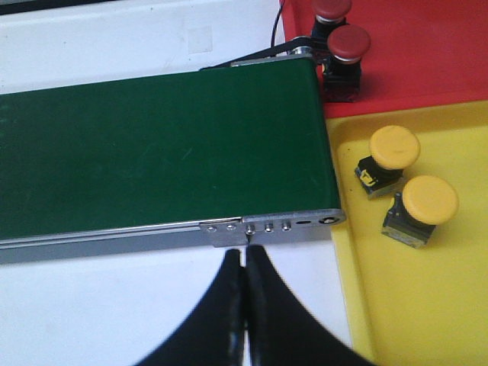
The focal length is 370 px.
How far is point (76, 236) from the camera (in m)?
0.302
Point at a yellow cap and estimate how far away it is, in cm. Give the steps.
Position in the image: (429, 197)
Edge pixels: (430, 176), (430, 224)
Size in the image = 224 − 176 = 48 px
Physical size ≈ 3.7 cm
Distance from the camera = focal length × physical size / size in the image = 370 × 3.7 / 48 = 28.5 cm
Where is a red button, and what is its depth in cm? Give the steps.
Position in the image: (348, 42)
Edge pixels: (328, 42), (370, 42)
Size in the image = 370 − 328 = 42 px
Physical size ≈ 3.7 cm
Distance from the camera = focal length × physical size / size in the image = 370 × 3.7 / 42 = 32.6 cm
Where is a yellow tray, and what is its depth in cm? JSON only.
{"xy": [417, 301], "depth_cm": 31.6}
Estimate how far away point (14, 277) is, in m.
0.363
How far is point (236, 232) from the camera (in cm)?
31.0
